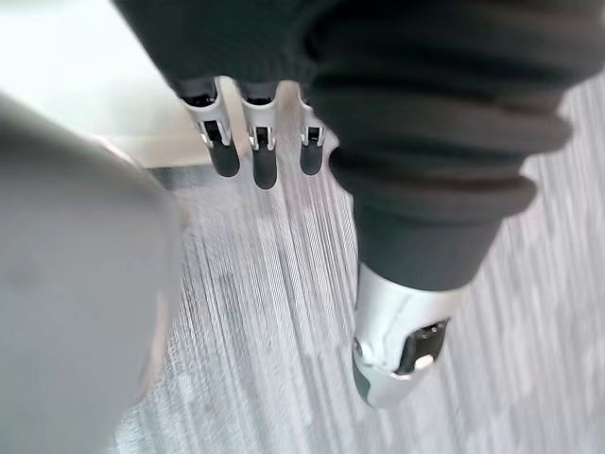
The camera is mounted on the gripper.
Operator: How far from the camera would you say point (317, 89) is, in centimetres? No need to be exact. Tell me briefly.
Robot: Roughly 9 cm from the viewpoint.
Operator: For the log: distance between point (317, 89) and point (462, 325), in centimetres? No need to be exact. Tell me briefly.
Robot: Best guess: 85 cm.
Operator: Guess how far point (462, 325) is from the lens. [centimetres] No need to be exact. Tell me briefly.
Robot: Depth: 78 cm.
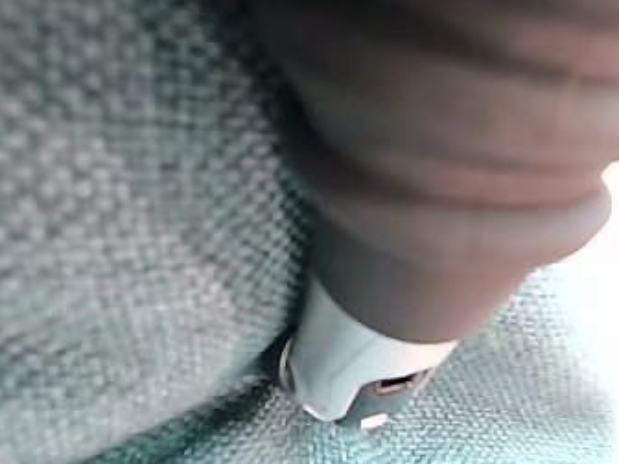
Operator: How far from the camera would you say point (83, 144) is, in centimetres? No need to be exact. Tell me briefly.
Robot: Roughly 8 cm from the viewpoint.
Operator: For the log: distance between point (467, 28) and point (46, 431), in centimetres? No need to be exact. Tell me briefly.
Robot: Best guess: 9 cm.
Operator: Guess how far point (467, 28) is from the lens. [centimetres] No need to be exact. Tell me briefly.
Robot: Depth: 7 cm.
